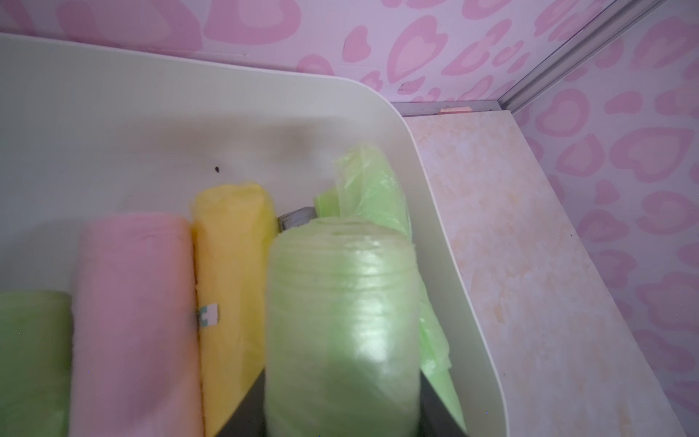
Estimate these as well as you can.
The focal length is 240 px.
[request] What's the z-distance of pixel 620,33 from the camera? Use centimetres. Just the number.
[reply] 34
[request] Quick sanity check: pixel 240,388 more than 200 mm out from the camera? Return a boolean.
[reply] False
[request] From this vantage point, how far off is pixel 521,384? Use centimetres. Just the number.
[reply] 25
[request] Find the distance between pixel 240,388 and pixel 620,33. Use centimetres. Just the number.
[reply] 58
